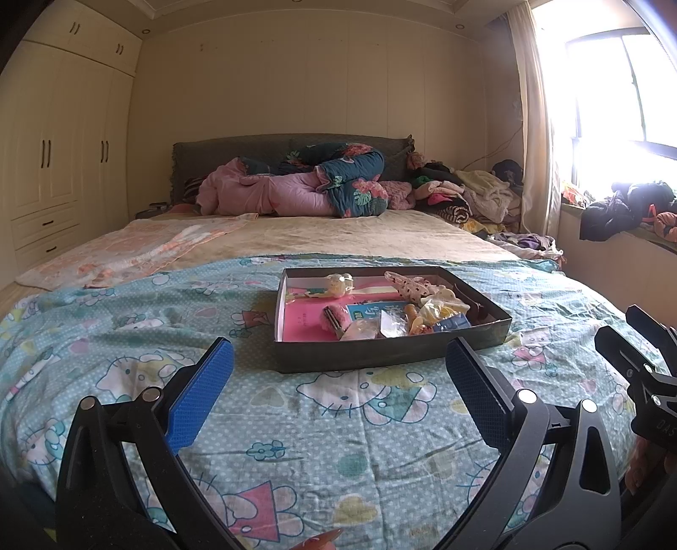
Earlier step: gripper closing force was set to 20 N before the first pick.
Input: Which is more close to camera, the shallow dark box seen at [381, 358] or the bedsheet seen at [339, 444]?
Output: The bedsheet sits closer.
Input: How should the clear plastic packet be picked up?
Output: Pinch it gently by an edge so the plastic doesn't crumple or slip.
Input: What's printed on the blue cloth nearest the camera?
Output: Cartoon cats and small dots
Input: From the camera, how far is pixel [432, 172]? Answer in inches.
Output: 71.4 inches, roughly.
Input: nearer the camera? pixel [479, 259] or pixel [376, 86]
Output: The closer one is pixel [479, 259].
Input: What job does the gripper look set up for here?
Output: Probably sorting or picking small items
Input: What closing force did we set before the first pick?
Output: 20 N
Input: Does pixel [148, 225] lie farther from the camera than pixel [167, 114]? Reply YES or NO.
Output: NO
